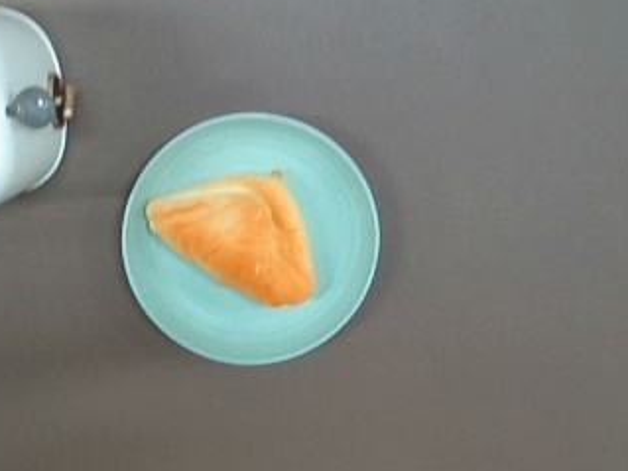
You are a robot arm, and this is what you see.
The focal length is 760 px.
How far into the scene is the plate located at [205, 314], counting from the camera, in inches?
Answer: 24.4 in.
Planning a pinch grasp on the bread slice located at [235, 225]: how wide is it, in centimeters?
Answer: 9.1 cm.
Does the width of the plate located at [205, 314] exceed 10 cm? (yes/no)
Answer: Yes.
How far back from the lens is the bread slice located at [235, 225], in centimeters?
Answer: 56.1 cm.
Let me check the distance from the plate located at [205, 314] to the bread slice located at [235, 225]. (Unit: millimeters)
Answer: 93 mm.
